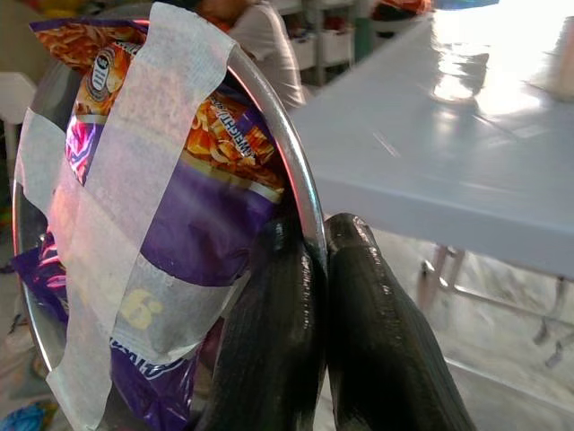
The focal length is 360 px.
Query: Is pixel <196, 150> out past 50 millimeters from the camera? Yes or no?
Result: yes
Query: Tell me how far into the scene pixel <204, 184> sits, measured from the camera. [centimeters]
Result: approximately 10.5 centimeters
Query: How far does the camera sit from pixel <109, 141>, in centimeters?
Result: approximately 11.6 centimeters
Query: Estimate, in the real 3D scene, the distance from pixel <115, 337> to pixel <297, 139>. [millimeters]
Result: approximately 94 millimeters
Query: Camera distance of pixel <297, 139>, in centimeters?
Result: approximately 9.0 centimeters
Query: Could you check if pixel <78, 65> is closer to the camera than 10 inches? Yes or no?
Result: yes
